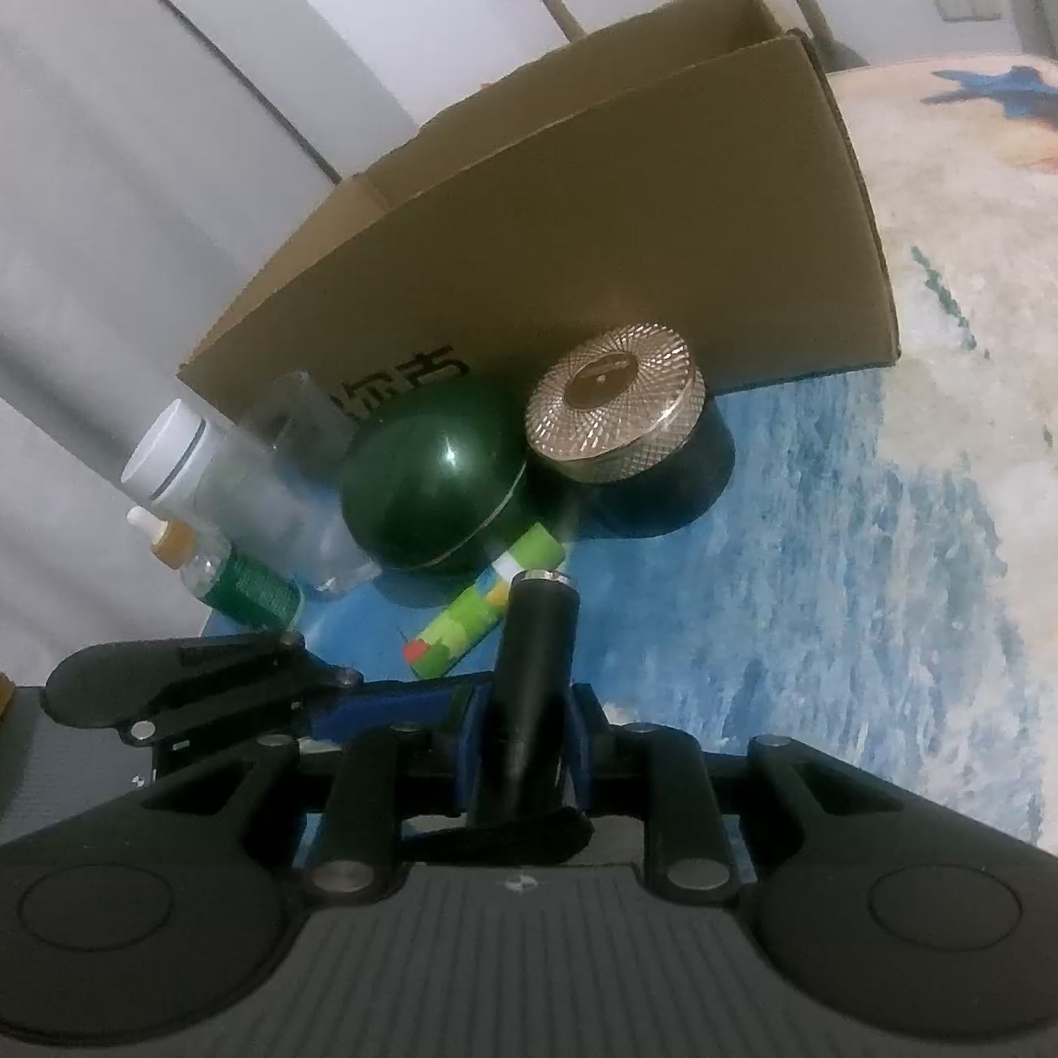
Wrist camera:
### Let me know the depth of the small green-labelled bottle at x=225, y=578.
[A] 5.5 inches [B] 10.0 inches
B

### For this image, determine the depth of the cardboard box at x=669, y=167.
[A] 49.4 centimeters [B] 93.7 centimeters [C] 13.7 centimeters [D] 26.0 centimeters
C

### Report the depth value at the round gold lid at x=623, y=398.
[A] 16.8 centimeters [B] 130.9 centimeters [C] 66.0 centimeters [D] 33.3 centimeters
A

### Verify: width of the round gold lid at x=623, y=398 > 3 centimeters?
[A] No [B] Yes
B

